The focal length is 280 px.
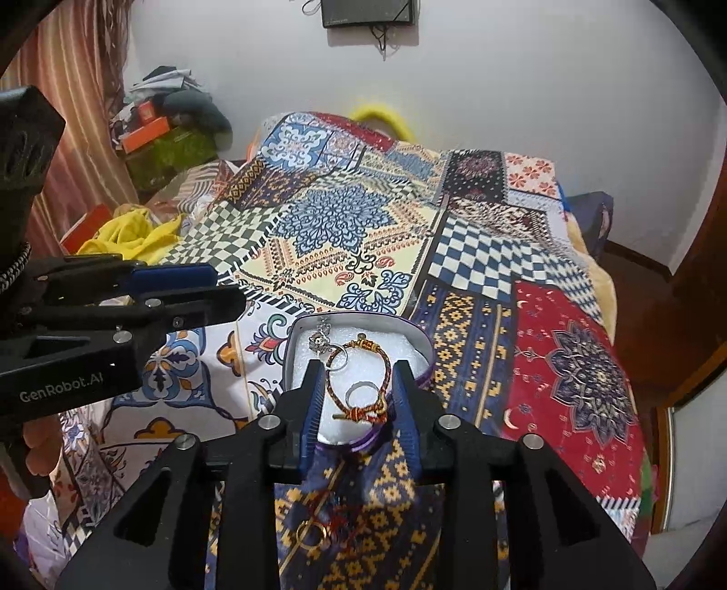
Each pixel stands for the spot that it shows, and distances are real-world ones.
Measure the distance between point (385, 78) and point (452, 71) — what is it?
299 millimetres

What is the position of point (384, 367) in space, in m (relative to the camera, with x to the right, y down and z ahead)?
(0.019, 0.041, 0.170)

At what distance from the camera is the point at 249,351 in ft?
0.700

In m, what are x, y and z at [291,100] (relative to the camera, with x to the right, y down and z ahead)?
(-0.319, -1.015, 1.138)

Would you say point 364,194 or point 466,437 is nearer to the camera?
point 466,437

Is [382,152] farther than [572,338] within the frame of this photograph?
Yes

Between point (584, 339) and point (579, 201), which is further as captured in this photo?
point (579, 201)

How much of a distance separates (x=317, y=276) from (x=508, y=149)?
4.107ft

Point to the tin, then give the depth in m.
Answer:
(420, 342), 0.173 m

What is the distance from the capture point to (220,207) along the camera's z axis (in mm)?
433

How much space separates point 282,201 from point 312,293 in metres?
0.254

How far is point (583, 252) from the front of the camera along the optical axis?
38.8 centimetres

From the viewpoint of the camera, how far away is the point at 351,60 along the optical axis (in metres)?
0.916

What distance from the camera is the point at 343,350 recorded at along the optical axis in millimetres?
189

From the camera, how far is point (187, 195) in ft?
2.802

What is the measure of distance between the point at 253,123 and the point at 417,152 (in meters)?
1.168

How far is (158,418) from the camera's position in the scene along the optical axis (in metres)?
0.152

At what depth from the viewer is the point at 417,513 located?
0.121 metres
